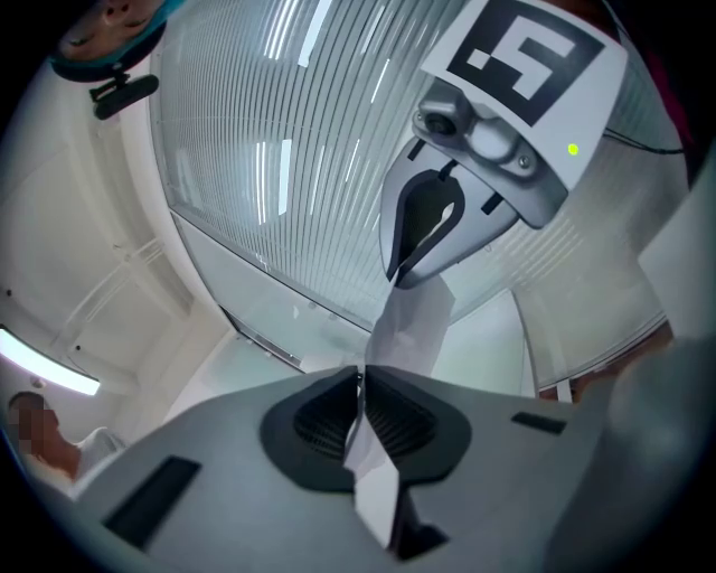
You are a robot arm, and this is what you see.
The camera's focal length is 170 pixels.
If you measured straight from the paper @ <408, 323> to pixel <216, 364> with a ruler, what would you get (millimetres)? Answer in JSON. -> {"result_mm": 2290}
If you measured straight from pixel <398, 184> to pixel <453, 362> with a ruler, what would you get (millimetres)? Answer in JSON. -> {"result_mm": 367}
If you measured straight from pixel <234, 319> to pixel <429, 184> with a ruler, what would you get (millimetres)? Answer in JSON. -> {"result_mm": 2048}
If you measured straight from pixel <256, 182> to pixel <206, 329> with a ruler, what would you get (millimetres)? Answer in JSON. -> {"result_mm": 2243}
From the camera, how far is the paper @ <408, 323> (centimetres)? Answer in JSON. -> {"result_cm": 15.3}
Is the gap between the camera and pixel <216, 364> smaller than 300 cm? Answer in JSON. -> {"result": true}
